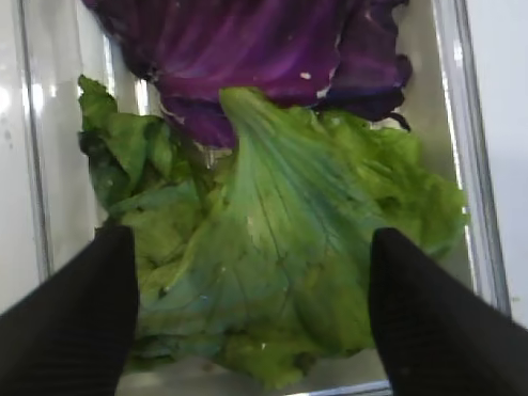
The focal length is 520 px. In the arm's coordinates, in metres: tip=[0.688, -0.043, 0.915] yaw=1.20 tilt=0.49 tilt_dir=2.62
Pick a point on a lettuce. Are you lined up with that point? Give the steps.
Lettuce: at (282, 236)
Where the gripper would land: (239, 240)
Gap right in the image ~ 0.014 m
Gap up in the image ~ 0.001 m
Image right, in the arm's axes = (cos(yaw), sin(yaw)) = (cos(1.20), sin(1.20)) = (0.362, 0.932)
Image up, in the arm's axes = (-sin(yaw), cos(yaw)) = (-0.932, 0.362)
Move = gap right * image right + gap up * image up = 0.014 * (0.362, 0.932) + 0.001 * (-0.932, 0.362) = (0.004, 0.013) m
Goal = tip + move = (0.688, -0.043) + (0.004, 0.013) = (0.692, -0.030) m
Distance to move = sqrt(0.004**2 + 0.013**2) = 0.014 m
Lined up (within 0.02 m)? 0.014 < 0.02, so yes
